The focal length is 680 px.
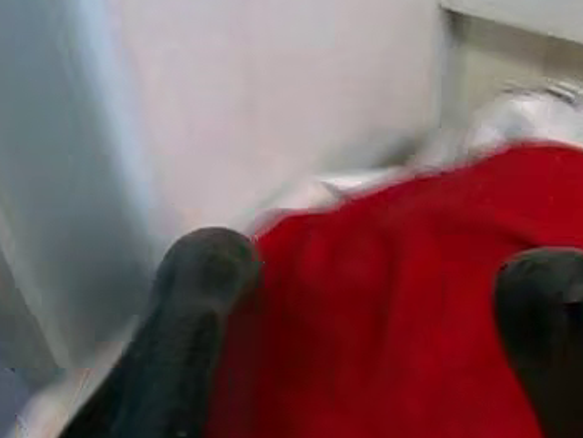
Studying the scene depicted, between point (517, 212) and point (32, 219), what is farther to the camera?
point (32, 219)

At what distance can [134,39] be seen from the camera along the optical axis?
221 millimetres

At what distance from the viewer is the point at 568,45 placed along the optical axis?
340 millimetres

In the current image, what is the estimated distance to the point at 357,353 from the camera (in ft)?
0.79

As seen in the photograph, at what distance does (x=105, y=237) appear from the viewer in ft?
0.97

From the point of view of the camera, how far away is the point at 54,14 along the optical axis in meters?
0.23

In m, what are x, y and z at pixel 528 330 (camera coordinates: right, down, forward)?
(0.032, 0.015, 0.090)

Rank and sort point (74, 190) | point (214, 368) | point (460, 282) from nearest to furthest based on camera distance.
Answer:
point (214, 368), point (460, 282), point (74, 190)

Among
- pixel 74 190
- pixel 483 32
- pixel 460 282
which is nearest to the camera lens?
pixel 460 282

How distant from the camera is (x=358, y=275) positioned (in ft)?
0.82

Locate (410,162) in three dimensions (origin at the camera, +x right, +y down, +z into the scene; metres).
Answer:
(0.073, -0.035, 0.409)

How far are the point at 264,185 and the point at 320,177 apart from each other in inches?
1.48

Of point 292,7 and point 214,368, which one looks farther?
point 292,7

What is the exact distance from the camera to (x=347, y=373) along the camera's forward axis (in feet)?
0.79

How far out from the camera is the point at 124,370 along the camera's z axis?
6.9cm

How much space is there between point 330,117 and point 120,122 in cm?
11.8

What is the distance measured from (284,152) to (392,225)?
0.249 feet

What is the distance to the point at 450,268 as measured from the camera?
0.756ft

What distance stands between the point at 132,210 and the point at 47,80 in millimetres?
57

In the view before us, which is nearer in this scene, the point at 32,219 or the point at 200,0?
the point at 200,0

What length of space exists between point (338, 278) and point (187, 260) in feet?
0.56

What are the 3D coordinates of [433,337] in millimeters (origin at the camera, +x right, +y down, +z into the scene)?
(48, 40, 226)

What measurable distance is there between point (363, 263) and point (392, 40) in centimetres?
14.1
